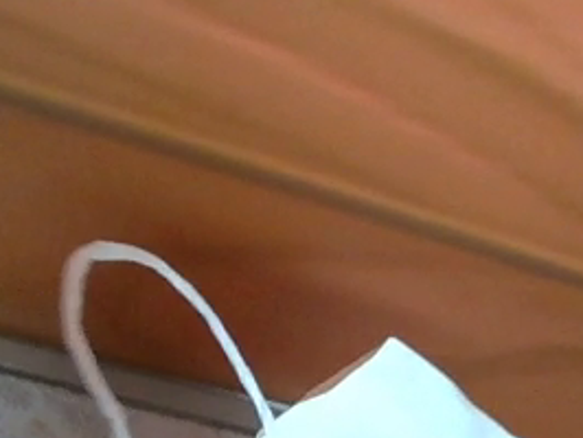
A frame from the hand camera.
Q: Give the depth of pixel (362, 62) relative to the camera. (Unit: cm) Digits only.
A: 43.2
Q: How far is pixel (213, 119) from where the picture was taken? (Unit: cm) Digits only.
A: 46.0
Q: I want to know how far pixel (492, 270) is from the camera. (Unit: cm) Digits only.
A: 52.9
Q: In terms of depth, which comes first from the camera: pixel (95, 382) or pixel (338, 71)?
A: pixel (338, 71)
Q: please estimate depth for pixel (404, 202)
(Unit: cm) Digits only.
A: 49.5
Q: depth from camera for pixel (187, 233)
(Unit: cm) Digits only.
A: 51.7
